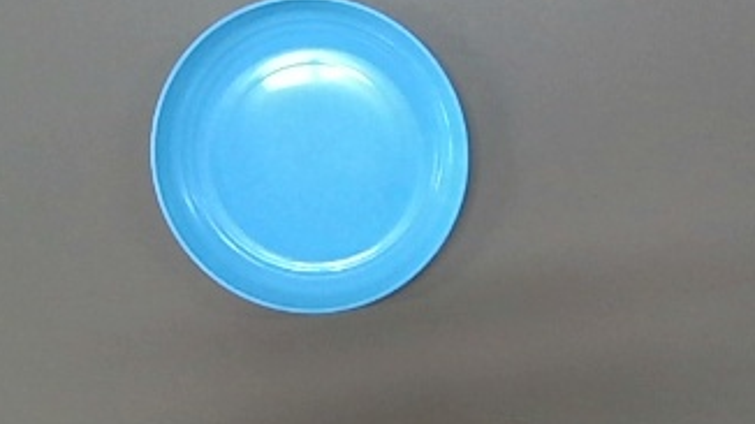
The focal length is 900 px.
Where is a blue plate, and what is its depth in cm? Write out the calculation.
Pixel: (309, 126)
Endpoints: (151, 154), (466, 154)
Span in pixels = 466 - 151 = 315 px
Real span ≈ 19.5 cm
Depth = focal length * real span / span in pixels = 900 * 19.5 / 315 = 55.7 cm
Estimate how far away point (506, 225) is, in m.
0.580
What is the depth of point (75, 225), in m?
0.592
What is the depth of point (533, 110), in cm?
56.9
